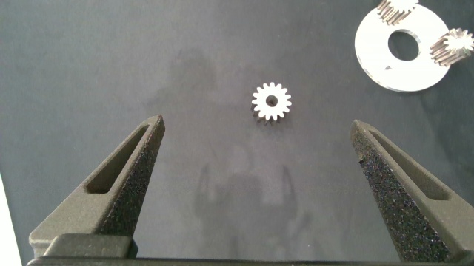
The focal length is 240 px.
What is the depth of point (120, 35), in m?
0.352
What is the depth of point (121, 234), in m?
0.078
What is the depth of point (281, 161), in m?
0.326
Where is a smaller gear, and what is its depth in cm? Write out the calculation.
Location: (270, 103)
Endpoints: (271, 83), (271, 123)
Span in pixels = 123 − 83 = 40 px
Real span ≈ 5.6 cm
Depth = focal length × real span / span in pixels = 240 × 5.6 / 40 = 33.6 cm
